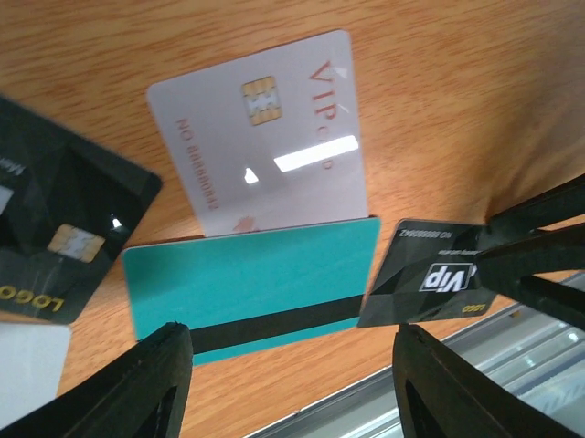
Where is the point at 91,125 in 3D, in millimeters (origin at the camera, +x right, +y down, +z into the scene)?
(-45, -21, 82)

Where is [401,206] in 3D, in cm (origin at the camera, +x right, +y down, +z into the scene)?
(4.1, -0.4, 13.0)

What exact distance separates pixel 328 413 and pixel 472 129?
16.6 cm

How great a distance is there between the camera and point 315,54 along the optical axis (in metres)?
0.09

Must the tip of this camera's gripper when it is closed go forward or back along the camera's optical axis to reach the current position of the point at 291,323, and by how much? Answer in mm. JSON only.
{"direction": "forward", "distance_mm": 42}

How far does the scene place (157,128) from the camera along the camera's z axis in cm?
8.7

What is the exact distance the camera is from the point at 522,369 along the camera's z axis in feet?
0.79

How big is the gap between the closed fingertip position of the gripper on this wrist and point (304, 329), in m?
0.05

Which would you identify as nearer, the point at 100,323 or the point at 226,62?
the point at 226,62

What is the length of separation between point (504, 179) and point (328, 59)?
3.73 inches

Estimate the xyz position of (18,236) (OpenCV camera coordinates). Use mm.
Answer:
(-67, 5, 87)

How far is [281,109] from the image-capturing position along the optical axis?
96 millimetres

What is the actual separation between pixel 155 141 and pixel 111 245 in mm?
32

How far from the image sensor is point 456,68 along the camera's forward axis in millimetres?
111

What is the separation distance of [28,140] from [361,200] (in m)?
0.09

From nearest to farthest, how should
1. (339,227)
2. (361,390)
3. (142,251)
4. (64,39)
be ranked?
(64,39) → (142,251) → (339,227) → (361,390)

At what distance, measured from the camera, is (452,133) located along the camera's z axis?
12.2 cm

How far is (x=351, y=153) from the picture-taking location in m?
0.11

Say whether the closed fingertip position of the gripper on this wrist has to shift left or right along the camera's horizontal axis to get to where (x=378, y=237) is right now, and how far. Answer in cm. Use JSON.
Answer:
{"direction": "right", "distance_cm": 3.3}

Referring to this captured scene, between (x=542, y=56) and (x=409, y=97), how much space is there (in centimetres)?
5.3

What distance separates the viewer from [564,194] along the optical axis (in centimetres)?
12.9

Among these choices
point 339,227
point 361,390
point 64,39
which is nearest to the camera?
point 64,39

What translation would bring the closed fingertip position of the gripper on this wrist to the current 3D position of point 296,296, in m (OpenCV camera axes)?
(0.002, -0.005, 0.036)

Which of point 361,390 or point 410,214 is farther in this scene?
point 361,390

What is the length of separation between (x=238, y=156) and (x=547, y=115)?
0.397 feet

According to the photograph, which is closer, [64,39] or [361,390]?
[64,39]

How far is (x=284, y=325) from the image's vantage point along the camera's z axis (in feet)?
0.45
